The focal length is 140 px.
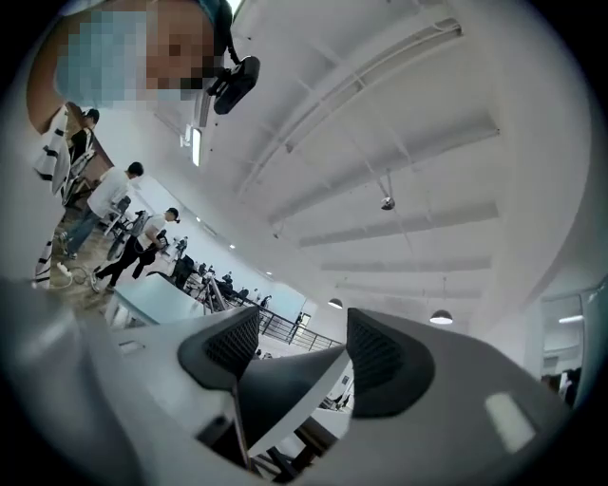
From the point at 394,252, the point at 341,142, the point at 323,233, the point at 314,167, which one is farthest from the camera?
the point at 323,233

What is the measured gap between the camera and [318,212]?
11.964 ft

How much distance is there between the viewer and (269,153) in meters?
2.478

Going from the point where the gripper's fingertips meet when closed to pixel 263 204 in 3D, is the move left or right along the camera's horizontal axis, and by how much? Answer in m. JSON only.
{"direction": "left", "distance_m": 1.191}

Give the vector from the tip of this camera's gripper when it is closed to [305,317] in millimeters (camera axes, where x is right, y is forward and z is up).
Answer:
(175, 5667, -3358)

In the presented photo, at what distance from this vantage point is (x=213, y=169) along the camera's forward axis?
11.955 ft

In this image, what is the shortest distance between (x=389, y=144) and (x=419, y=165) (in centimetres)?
51.9

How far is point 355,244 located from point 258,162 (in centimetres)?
324.5

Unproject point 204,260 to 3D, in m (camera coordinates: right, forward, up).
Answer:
(-4.862, 6.384, -1.081)

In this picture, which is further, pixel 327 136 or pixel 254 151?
pixel 254 151

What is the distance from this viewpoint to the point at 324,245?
4.665 m

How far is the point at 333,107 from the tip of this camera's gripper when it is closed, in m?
2.406

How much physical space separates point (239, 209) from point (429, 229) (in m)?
5.215

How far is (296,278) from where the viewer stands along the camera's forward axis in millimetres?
5445

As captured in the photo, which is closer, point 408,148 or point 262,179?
point 408,148

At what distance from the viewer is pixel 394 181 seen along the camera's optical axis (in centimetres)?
209.0

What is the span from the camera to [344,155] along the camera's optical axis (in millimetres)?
2156

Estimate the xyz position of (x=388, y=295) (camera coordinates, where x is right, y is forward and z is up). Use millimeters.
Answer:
(3189, 4625, -2090)

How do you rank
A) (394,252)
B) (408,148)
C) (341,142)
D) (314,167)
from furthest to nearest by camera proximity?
1. (394,252)
2. (314,167)
3. (341,142)
4. (408,148)

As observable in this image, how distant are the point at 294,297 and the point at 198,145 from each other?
6387 mm

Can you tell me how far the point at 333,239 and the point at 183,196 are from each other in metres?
4.892

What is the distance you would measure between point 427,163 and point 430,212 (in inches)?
43.65

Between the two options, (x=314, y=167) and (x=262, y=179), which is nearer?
(x=314, y=167)

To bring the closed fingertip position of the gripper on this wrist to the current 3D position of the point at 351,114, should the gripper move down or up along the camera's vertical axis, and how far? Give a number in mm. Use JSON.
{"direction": "up", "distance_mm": 1799}

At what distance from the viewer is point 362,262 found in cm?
456.4

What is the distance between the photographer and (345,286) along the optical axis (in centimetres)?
592.6

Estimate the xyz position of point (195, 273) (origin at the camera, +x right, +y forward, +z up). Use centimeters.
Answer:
(-302.2, 348.2, -99.1)
